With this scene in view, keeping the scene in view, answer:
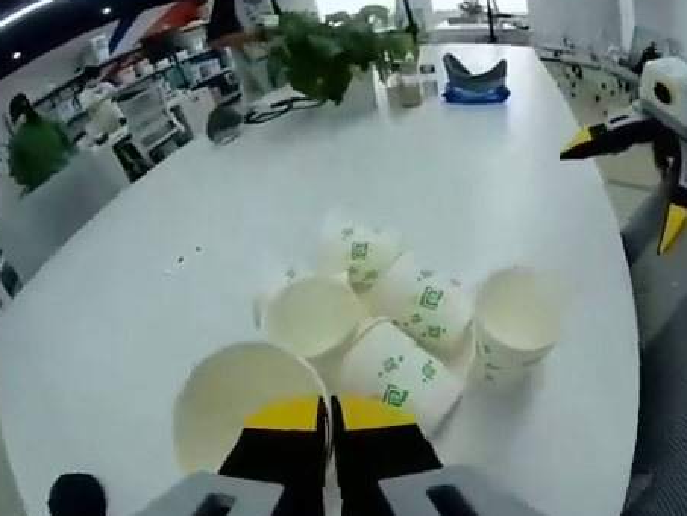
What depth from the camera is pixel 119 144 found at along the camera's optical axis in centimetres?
213.9

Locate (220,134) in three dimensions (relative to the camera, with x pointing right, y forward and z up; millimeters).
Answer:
(-362, 854, 365)

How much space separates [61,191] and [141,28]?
5.374 metres

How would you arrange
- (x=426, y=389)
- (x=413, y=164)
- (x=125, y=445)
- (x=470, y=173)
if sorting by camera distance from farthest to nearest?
(x=413, y=164) → (x=470, y=173) → (x=125, y=445) → (x=426, y=389)

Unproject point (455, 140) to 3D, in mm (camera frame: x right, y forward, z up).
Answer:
(220, 568, 225)

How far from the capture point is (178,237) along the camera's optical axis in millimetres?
529

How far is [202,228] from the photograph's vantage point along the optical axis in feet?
1.739

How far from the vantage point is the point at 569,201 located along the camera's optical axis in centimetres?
37.4

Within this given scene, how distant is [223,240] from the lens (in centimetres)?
48.6

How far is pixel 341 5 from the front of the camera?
14.219ft

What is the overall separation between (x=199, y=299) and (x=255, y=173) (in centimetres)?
34.2

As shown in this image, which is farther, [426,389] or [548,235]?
[548,235]

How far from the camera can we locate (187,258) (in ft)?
1.551

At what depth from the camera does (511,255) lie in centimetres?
33.6

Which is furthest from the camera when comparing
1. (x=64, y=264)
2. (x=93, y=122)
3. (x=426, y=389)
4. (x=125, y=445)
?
(x=93, y=122)

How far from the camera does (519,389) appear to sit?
229 millimetres

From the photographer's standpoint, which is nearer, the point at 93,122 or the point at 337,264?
the point at 337,264

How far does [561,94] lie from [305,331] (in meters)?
0.957

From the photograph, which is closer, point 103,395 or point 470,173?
point 103,395

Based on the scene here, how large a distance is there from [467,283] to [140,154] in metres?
2.892

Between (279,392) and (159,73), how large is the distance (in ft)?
17.685

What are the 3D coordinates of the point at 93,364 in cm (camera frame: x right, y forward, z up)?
(-35.5, 34.0, -16.0)

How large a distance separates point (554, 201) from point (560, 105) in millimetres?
471
